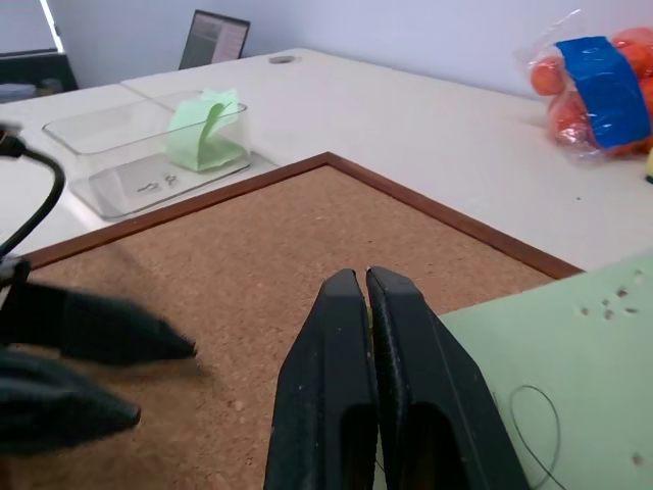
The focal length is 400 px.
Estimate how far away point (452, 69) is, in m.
0.61
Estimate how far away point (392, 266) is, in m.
0.24
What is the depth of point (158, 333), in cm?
16.9
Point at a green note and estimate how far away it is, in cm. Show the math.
Location: (198, 148)
Edges: (197, 99), (209, 168)
Apparent size = sqrt((209 - 197)**2 + (168 - 99)**2) = 70 px
Real size ~ 6.9 cm
Distance = focal length * real size / apparent size = 400 * 6.9 / 70 = 39.4 cm
